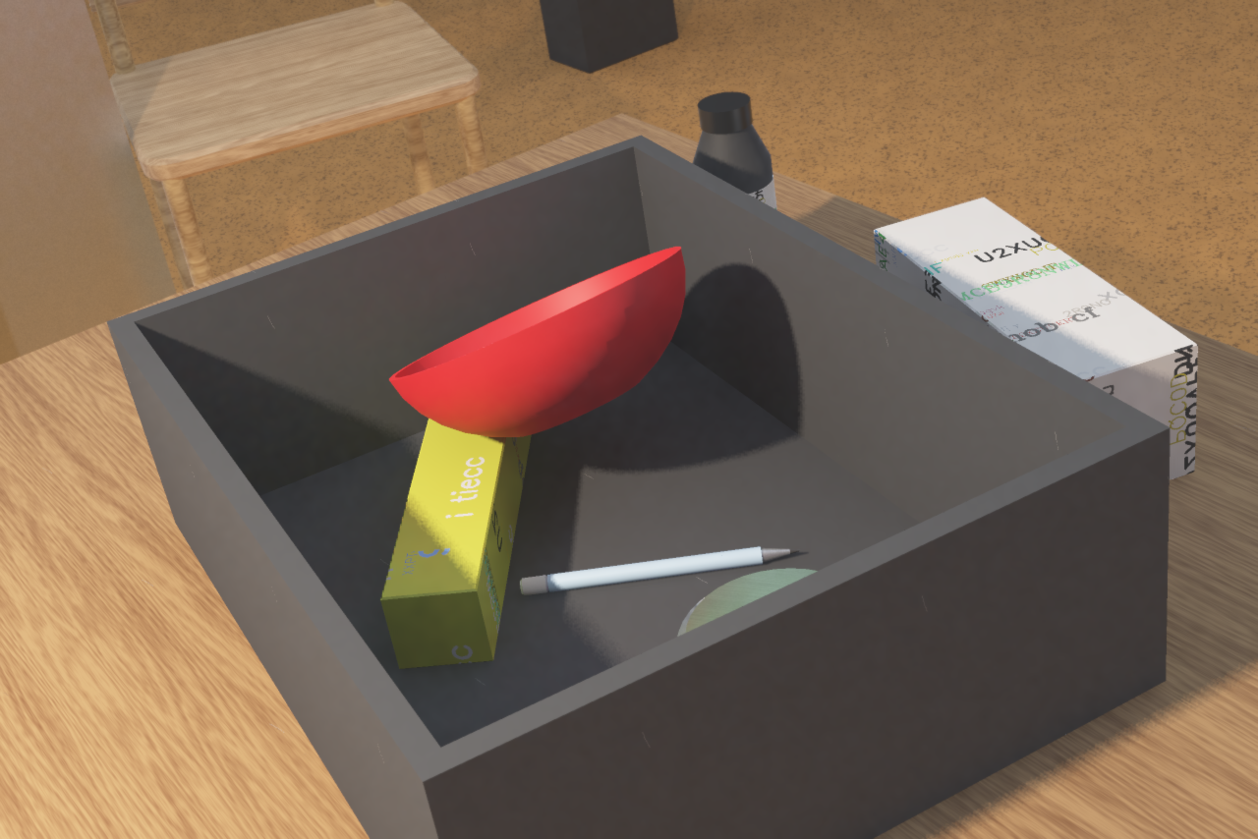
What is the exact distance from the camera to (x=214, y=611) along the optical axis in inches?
32.92

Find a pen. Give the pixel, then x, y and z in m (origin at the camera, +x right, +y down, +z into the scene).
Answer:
(651, 570), at (0.010, 0.069, 0.795)

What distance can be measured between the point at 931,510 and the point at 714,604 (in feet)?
0.429

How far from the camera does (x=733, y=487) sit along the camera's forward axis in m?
0.853

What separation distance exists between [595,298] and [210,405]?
0.765 ft

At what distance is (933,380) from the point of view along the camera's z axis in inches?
29.50

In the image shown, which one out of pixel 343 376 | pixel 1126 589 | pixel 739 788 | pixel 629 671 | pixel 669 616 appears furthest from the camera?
pixel 343 376

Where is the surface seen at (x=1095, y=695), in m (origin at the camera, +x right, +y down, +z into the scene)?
(0.181, 0.107, 0.677)

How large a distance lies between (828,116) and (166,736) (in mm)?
2527

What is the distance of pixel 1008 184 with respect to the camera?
2.780 meters

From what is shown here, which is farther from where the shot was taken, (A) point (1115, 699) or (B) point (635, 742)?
(A) point (1115, 699)

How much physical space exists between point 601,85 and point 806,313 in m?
2.673

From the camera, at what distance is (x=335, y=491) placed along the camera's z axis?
2.967 feet

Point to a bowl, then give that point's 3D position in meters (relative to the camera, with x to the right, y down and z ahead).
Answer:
(553,353), at (-0.033, -0.029, 0.760)

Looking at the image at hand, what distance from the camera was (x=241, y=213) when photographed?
3.141 meters

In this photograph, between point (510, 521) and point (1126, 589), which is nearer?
point (1126, 589)

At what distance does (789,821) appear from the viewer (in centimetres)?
62.0

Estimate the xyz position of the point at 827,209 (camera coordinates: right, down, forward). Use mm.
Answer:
(127, -135, 1118)

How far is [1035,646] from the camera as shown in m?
0.648
